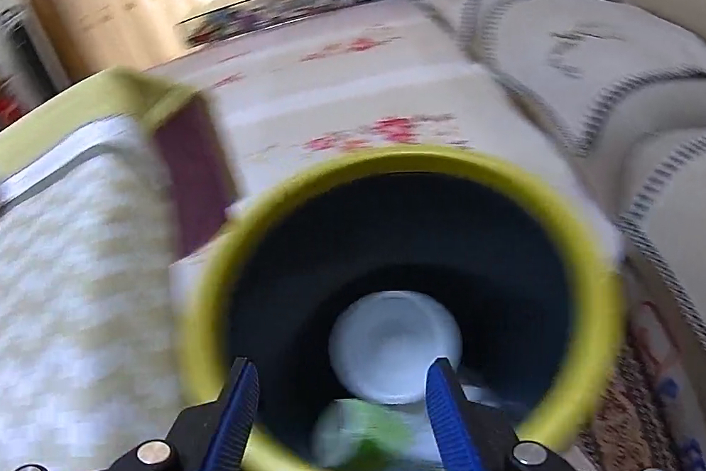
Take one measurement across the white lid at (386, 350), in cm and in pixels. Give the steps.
Real span ≈ 10.2 cm
Edges: (346, 387), (440, 304)
Span in pixels = √((440 − 346)² + (387 − 304)²) = 125 px
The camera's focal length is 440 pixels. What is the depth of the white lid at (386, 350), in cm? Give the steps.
Distance = focal length × real span / span in pixels = 440 × 10.2 / 125 = 35.9 cm
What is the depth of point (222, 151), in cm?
59.1
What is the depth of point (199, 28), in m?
2.244
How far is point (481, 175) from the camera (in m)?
0.272
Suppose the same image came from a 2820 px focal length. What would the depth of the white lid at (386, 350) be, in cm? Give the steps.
Distance = focal length × real span / span in pixels = 2820 × 10.2 / 125 = 230.1 cm
